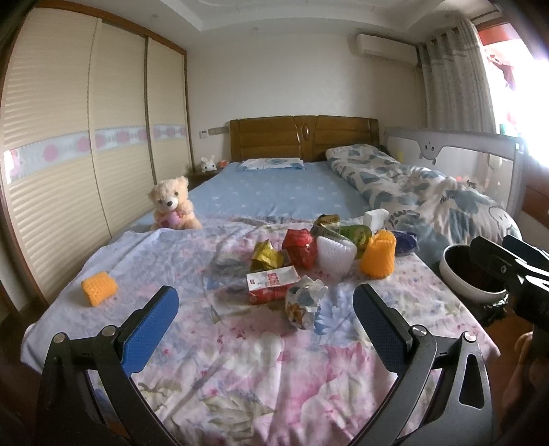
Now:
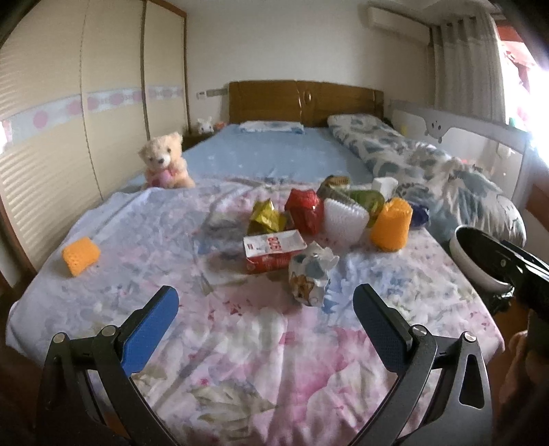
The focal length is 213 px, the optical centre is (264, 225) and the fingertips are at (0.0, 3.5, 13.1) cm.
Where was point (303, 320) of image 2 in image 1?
[298, 341]
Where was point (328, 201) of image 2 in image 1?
[320, 239]
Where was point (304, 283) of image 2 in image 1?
[297, 310]
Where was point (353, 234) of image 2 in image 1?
[343, 267]
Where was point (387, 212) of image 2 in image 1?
[372, 244]
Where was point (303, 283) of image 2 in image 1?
[296, 310]
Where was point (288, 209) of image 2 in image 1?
[285, 248]
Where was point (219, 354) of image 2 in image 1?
[226, 370]
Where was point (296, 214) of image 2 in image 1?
[292, 252]
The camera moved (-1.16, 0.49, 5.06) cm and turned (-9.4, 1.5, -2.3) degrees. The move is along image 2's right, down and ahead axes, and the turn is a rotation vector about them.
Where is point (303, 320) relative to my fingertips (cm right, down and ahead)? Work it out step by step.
Match in image 1: (298, 341)
Lens distortion: too large to triangulate
Estimated depth ~ 21.8 cm
Right of the camera ~ 4.4 cm
Down from the camera ~ 10.6 cm
From the fingertips = (right, down, depth) - fingertips = (4.4, 10.6, 21.8) - (0.0, 3.5, 13.1) = (4.4, 7.1, 8.7) cm
Is that point where the fingertips would close? no
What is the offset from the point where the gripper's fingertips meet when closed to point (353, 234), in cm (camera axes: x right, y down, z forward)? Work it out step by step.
Match in image 1: (343, 267)
Lens distortion: small
Corrected for the turn = (343, 267) rotated by (9.4, -1.5, 2.3) degrees = (334, 234)
Disparity in x = 334 - 353 = -19 px
Pixels from centre = 334 - 264 = 70 px
Depth = (focal length * move right - pixels from centre * move ahead) / disparity = (213 * (-1.16) - 70 * 5.06) / (-19) = (-247.08 - 354.2) / (-19) = -601.28 / (-19) = 31.6 cm
Right of the camera ~ 14.1 cm
Down from the camera ~ 1.5 cm
From the fingertips = (right, down, depth) - fingertips = (14.1, 1.5, 31.6) - (0.0, 3.5, 13.1) = (14.1, -2.0, 18.5) cm
Is that point where the fingertips would close? no
